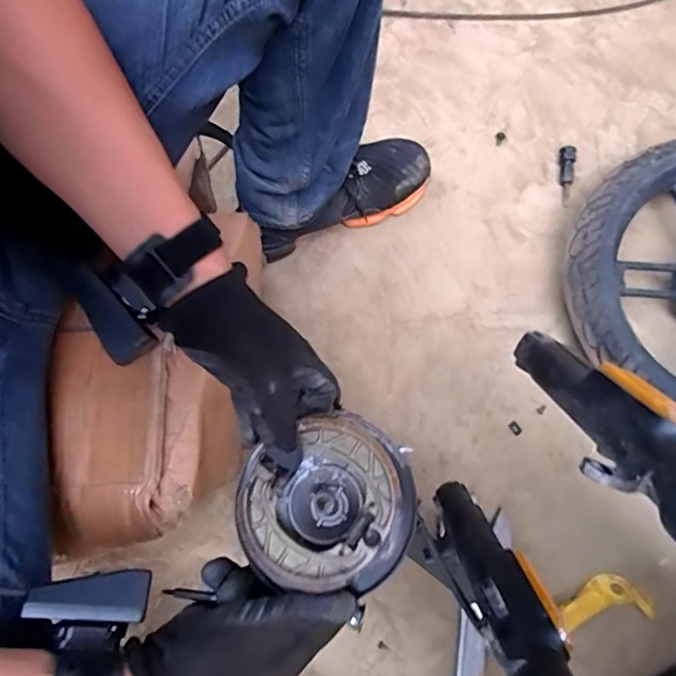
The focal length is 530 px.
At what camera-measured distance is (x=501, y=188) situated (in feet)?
2.411

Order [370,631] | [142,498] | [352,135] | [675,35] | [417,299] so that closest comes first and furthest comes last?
[142,498] → [352,135] → [370,631] → [417,299] → [675,35]

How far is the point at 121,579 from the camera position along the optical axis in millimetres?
337

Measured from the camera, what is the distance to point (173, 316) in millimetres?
346

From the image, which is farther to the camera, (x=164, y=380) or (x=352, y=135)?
(x=352, y=135)

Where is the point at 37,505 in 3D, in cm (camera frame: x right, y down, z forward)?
(-22.1, 12.3, 39.4)

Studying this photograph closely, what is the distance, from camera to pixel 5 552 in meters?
0.359

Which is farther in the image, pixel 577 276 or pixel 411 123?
pixel 411 123

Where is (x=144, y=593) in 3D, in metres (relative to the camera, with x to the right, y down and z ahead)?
(-0.122, 0.161, 0.336)

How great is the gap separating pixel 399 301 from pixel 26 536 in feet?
1.580

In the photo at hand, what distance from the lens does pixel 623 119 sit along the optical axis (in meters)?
0.750

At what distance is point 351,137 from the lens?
1.790 feet

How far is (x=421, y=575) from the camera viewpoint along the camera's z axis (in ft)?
2.058

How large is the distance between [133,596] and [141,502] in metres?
0.112

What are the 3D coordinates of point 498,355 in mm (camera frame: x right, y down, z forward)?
(206, 22, 686)

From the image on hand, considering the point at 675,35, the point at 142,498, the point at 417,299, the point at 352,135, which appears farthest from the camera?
the point at 675,35

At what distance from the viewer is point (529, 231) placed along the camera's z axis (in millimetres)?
724

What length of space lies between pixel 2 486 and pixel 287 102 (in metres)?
0.366

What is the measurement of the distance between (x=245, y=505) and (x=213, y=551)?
32.7 cm

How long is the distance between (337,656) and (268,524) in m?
0.347

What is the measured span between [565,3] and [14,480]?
0.928 metres

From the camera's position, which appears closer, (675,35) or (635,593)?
(635,593)

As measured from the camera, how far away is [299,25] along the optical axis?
14.31 inches
